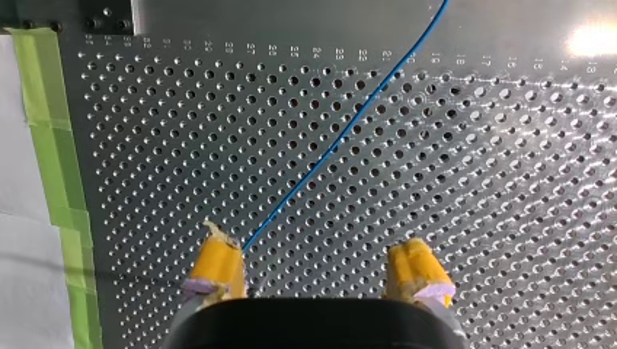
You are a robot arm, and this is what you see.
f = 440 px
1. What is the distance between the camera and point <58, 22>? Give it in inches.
about 16.3 inches
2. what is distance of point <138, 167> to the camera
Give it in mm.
about 460 millimeters
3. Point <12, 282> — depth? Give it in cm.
about 56.7 centimeters
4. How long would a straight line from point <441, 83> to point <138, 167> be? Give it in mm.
about 311 millimeters
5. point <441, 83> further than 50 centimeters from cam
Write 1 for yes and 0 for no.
0
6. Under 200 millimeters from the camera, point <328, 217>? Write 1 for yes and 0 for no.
0
